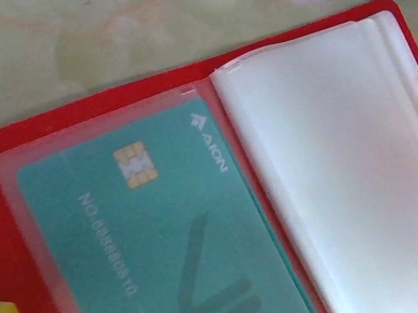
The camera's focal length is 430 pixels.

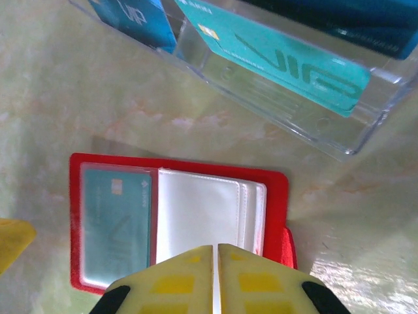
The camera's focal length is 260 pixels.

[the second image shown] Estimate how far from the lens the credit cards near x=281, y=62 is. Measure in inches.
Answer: roughly 4.2 inches
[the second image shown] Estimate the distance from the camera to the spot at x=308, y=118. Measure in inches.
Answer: roughly 5.2 inches
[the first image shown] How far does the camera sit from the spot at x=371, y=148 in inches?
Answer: roughly 5.4 inches
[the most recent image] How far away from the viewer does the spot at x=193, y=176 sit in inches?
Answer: roughly 6.2 inches
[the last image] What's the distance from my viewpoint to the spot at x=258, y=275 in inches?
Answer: roughly 2.8 inches
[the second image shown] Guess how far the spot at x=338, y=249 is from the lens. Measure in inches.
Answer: roughly 5.1 inches
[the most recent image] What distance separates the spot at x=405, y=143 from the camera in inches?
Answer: roughly 4.5 inches
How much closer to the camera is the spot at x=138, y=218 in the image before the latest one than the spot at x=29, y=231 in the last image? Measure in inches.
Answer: 2.9 inches
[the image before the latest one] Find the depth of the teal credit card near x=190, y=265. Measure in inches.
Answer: roughly 4.3 inches
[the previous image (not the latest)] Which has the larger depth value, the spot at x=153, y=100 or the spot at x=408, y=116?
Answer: the spot at x=408, y=116
